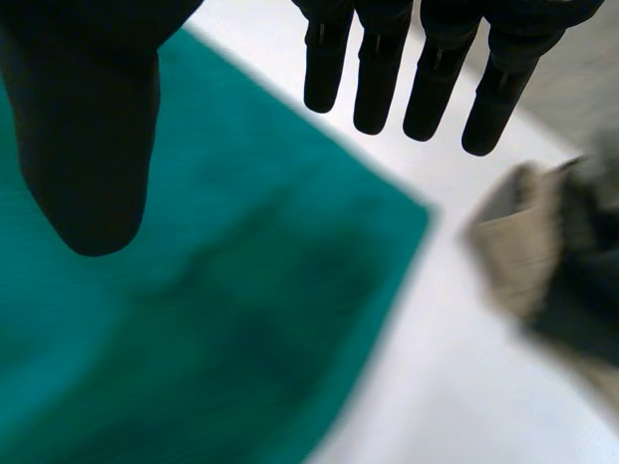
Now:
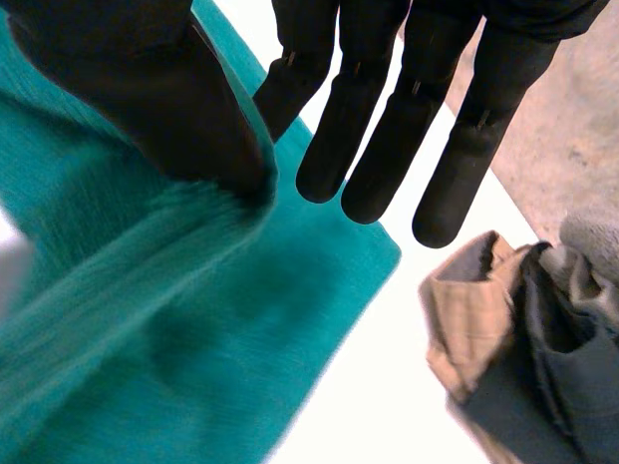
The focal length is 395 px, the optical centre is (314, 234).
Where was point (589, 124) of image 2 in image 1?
[602, 24]
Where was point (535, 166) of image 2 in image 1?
[557, 84]
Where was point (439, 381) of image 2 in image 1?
[508, 313]
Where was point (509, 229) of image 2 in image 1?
[547, 154]
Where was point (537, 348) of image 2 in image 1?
[591, 255]
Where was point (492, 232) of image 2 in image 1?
[527, 163]
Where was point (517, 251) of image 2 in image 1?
[556, 174]
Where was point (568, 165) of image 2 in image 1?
[591, 72]
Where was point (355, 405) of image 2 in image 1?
[436, 348]
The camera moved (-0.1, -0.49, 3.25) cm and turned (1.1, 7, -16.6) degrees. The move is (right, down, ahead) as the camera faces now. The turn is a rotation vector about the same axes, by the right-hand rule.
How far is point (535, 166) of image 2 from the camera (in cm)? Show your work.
Match in image 1: (557, 84)
Lens distortion: small
Corrected for the turn = (557, 84) rotated by (-1.1, -7, 16.6) degrees = (523, 166)
Shift in x = 523 - 535 = -12 px
Pixels from centre = 523 - 314 = 209 px
Depth = (focal length * move right - pixels from centre * move ahead) / shift = (395 * (-0.1) - 209 * 3.25) / (-12) = (-39.5 - 679.25) / (-12) = -718.75 / (-12) = 59.9 cm
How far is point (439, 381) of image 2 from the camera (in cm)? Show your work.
Match in image 1: (508, 313)
Lens distortion: small
Corrected for the turn = (508, 313) rotated by (-1.1, -7, 16.6) degrees = (423, 360)
Shift in y = 360 - 381 = -21 px
Pixels from centre = 360 - 234 = 126 px
Depth = (focal length * move down - pixels from centre * move ahead) / shift = (395 * (-0.49) - 126 * 3.25) / (-21) = (-193.55 - 409.5) / (-21) = -603.05 / (-21) = 28.7 cm
